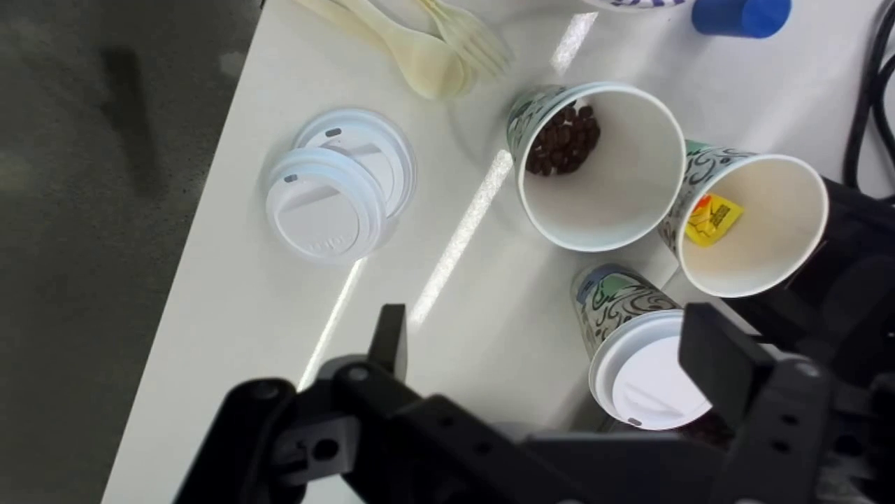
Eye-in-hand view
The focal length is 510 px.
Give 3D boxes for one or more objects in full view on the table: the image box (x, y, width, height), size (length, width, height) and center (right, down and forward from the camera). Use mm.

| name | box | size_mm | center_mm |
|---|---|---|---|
| patterned paper cup | [507, 83, 178, 169] | [86, 85, 122] | [77, -67, 325] |

